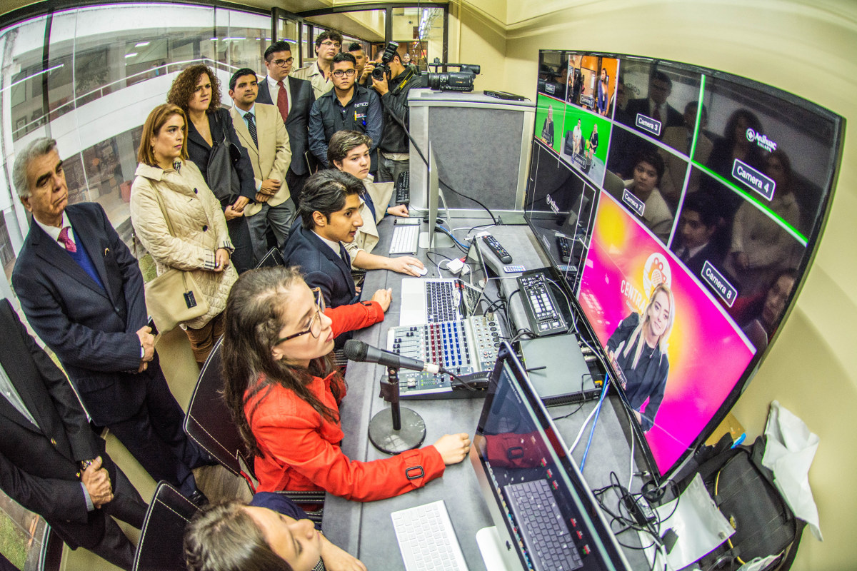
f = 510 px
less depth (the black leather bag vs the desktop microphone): The desktop microphone
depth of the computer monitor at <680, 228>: 102 centimeters
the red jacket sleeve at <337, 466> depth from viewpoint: 112 centimeters
